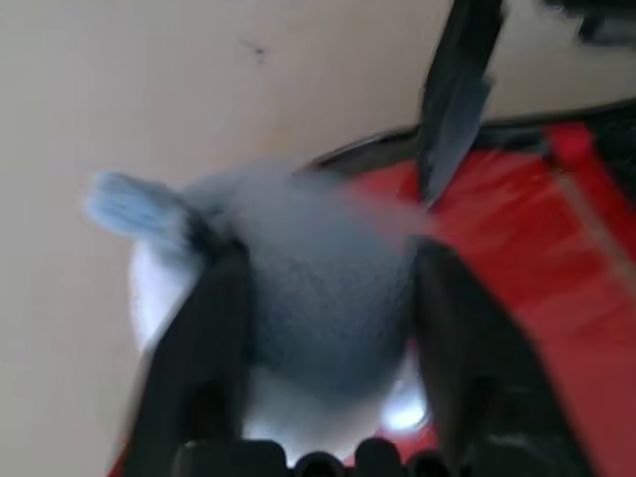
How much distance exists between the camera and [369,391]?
11.7cm

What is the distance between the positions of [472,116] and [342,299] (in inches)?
4.16

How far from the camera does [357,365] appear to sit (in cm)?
11.5

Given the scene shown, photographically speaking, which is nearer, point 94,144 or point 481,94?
point 481,94

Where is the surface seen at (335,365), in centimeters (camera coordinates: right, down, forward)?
(0.4, 2.8, 11.4)

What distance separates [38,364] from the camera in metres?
0.216

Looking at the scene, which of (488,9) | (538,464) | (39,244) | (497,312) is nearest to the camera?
(538,464)

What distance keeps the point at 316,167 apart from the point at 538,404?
6.87 inches

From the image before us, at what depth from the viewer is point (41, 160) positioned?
10.72 inches

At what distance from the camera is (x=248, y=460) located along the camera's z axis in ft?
0.204

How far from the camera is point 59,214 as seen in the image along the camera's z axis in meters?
0.253

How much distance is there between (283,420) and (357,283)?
3.5 centimetres

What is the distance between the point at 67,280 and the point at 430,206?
0.167 m

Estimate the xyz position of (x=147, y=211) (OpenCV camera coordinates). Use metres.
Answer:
(-0.039, -0.006, 0.116)

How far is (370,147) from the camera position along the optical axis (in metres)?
0.234

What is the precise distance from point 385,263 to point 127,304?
147 millimetres

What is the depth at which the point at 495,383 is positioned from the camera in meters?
0.081

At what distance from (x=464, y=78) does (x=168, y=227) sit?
118mm

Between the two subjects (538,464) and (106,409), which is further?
(106,409)

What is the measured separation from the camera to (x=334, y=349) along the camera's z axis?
11.4 centimetres

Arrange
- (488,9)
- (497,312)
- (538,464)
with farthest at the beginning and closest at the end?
(488,9) > (497,312) > (538,464)

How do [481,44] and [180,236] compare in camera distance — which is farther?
[481,44]

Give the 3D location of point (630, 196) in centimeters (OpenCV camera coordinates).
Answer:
(11.7, -1.6, 19.7)
